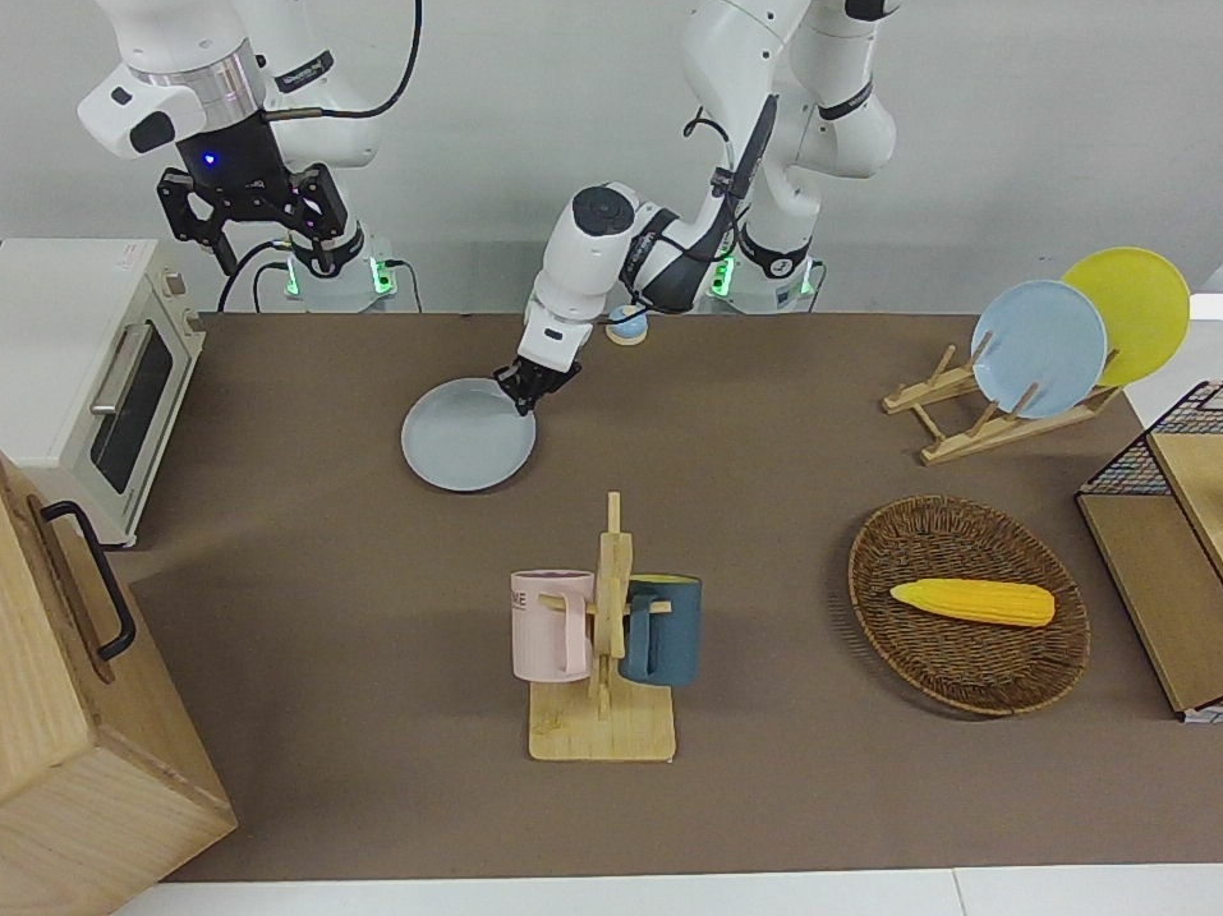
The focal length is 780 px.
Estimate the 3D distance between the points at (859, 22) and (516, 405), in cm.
65.5
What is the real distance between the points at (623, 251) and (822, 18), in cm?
44.7
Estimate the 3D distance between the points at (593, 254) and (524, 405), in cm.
30.3
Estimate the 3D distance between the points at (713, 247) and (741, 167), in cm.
8.9
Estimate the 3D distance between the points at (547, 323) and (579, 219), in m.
0.136
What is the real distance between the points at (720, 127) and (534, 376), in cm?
37.1
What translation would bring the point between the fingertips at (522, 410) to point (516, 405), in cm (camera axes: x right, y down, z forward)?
-0.6, -0.6, -2.3
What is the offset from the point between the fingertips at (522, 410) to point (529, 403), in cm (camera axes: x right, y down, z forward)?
1.2, -0.9, -2.2
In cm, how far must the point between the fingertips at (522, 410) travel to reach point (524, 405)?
2.8
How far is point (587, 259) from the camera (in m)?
0.846
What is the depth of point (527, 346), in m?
0.908
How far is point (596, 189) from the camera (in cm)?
85.0
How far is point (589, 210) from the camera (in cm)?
83.5
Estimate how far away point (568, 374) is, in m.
1.076
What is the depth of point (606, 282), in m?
0.880
